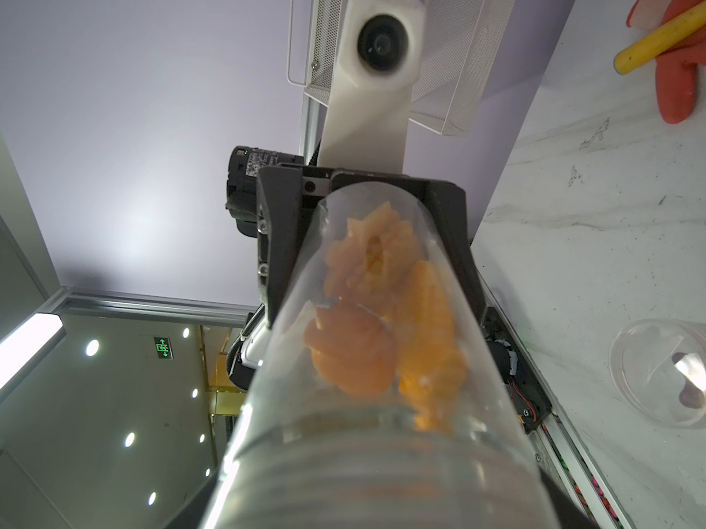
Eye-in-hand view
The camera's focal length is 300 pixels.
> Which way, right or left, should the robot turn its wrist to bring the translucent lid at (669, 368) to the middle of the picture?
right
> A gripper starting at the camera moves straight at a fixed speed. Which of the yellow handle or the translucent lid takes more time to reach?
the yellow handle
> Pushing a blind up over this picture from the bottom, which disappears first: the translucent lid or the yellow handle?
the translucent lid
